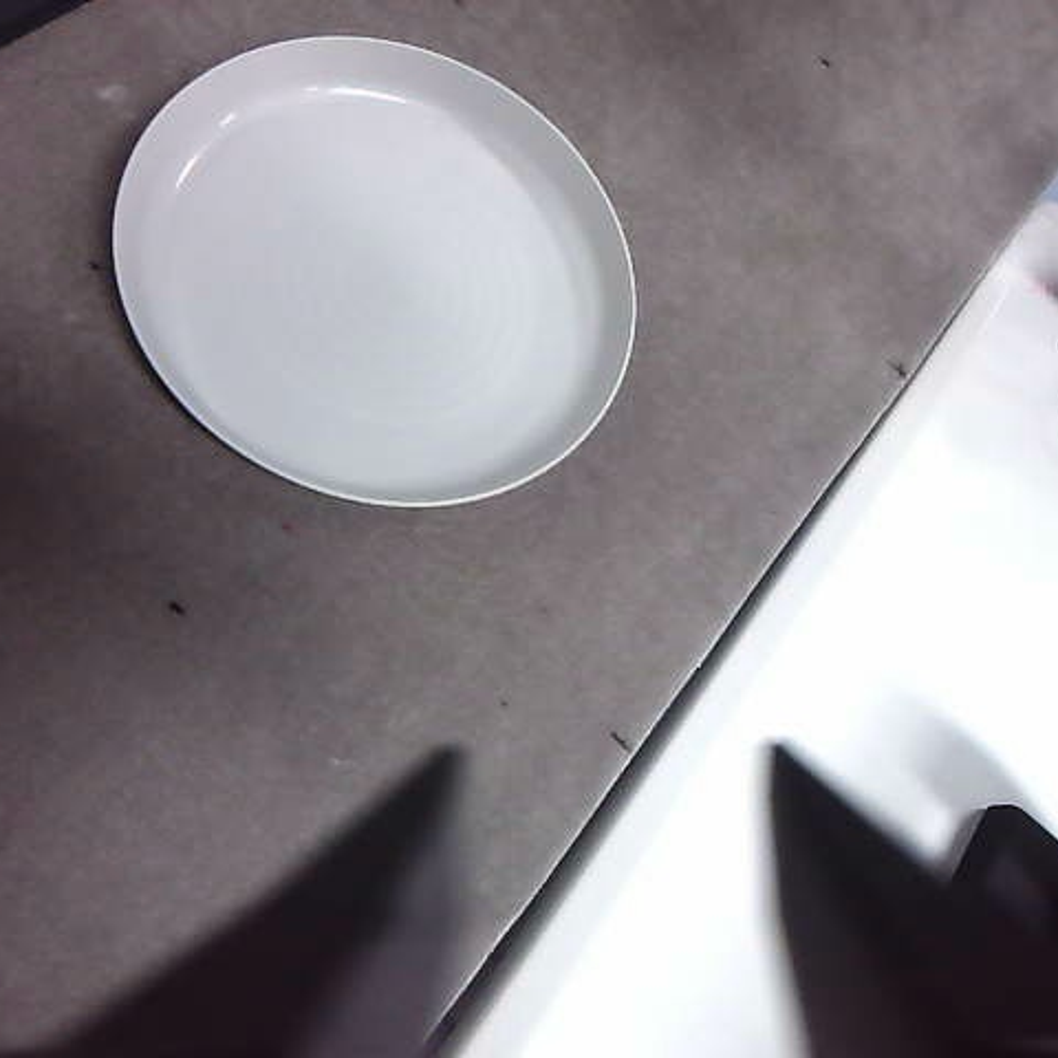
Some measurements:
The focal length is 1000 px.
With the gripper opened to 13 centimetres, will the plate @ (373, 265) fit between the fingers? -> No.
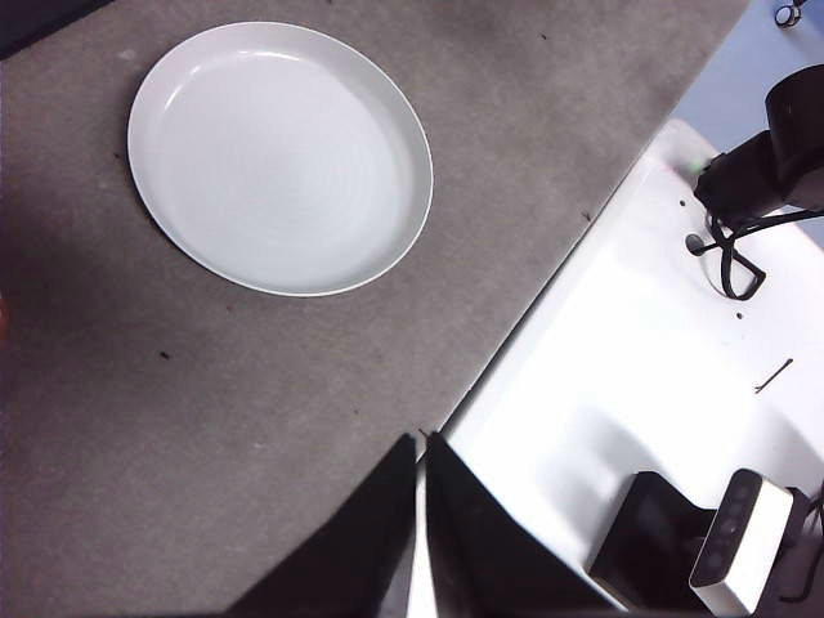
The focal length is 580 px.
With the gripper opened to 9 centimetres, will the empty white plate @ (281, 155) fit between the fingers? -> No.
